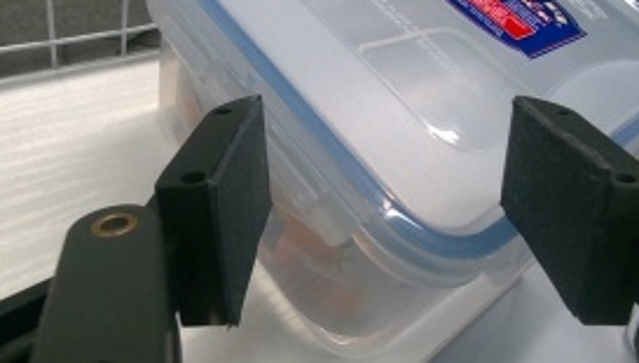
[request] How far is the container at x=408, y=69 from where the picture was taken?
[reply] ~13.1 centimetres
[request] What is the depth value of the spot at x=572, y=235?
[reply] ~8.1 centimetres
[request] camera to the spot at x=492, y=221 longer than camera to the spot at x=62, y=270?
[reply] yep
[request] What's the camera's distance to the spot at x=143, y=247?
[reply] ~7.0 centimetres
